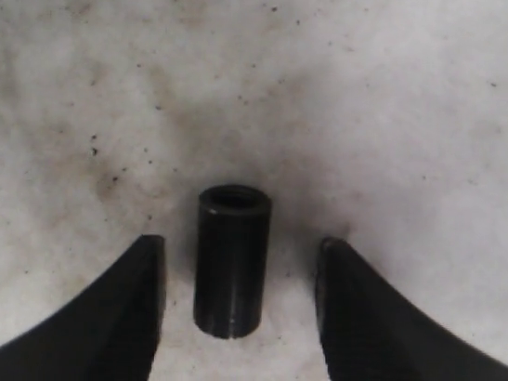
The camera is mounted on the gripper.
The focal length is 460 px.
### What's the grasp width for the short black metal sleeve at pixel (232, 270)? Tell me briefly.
1.7 cm

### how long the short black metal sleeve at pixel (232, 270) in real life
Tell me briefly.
3.9 cm end to end.

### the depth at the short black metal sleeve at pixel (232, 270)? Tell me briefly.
Estimated at 11.1 cm.

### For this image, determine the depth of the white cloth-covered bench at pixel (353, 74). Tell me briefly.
Roughly 11.1 cm.

